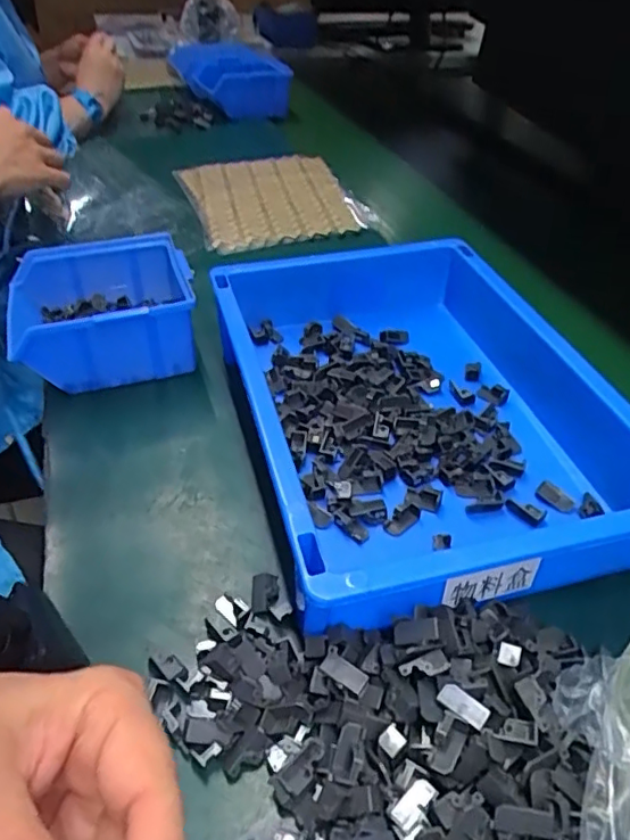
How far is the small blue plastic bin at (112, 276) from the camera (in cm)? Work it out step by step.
Opposite edges: (7, 307), (194, 307)
True size ≈ 14.4 cm
Apparent size = 194 - 7 = 187 px
Focal length ≈ 650 px
Depth = focal length · true size / apparent size = 650 · 14.4 / 187 = 50.1 cm
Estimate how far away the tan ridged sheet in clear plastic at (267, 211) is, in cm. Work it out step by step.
Opposite edges: (174, 172), (362, 227)
True size ≈ 21.9 cm
Apparent size = √((362 - 174)² + (227 - 172)²) = 196 px
Depth = focal length · true size / apparent size = 650 · 21.9 / 196 = 72.6 cm
